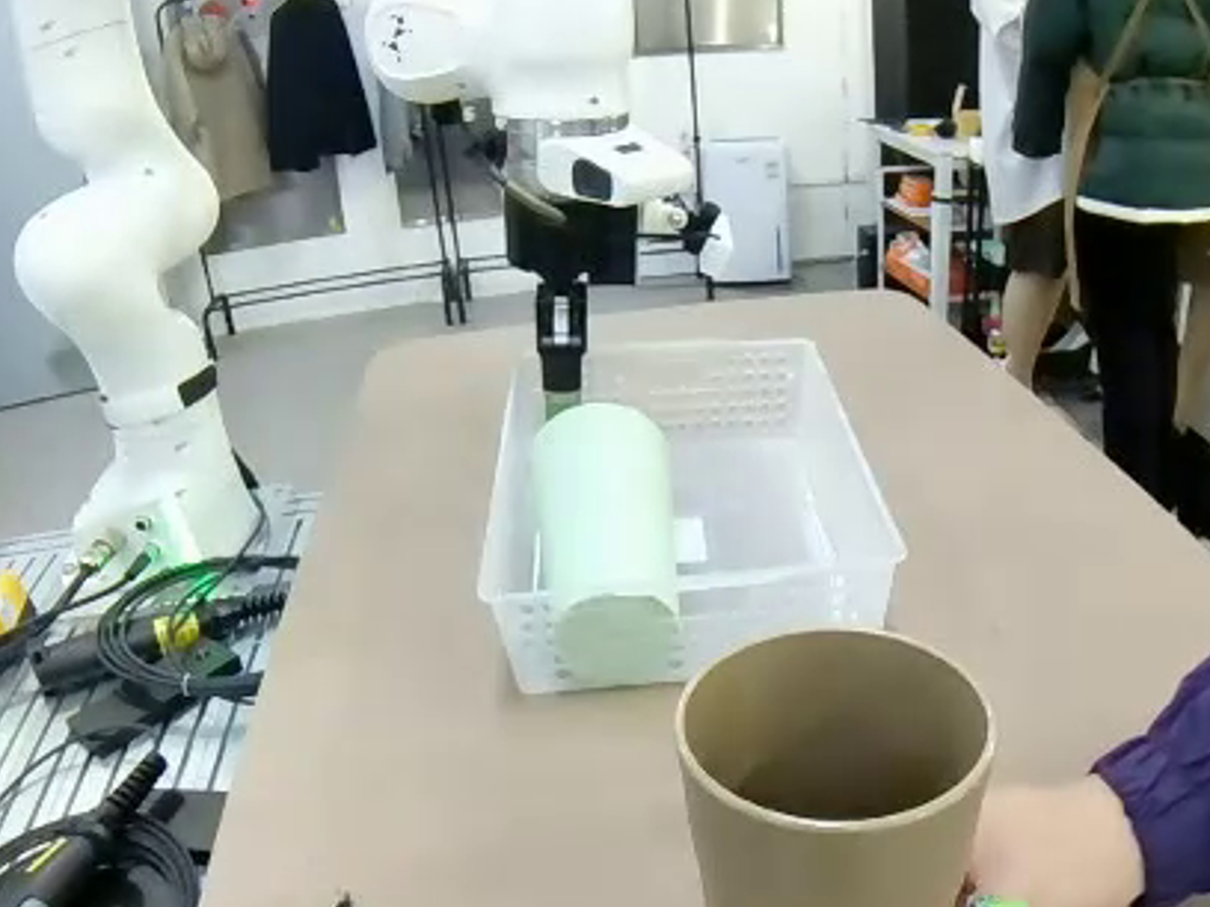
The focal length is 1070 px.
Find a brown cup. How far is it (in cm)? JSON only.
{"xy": [834, 834], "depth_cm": 25.0}
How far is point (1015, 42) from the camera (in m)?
1.898
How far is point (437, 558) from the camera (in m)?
0.703
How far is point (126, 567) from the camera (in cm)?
92.3
